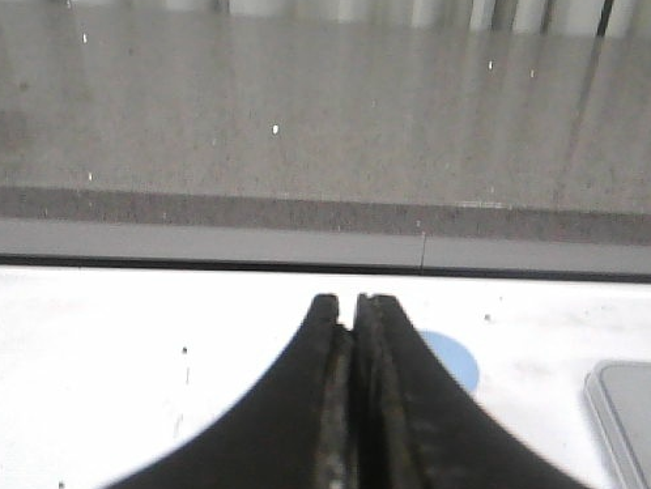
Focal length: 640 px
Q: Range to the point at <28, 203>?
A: about 62.3 cm
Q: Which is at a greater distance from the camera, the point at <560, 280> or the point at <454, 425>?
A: the point at <560, 280>
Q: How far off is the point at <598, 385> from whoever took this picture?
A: about 51.0 cm
